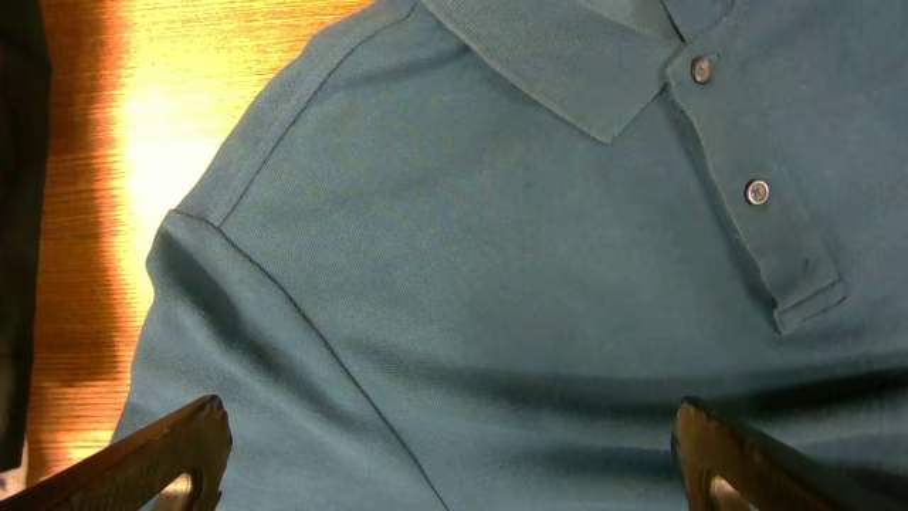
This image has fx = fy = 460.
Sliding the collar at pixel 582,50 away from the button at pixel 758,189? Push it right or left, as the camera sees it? left
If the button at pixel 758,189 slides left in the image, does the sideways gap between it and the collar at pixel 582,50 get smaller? yes
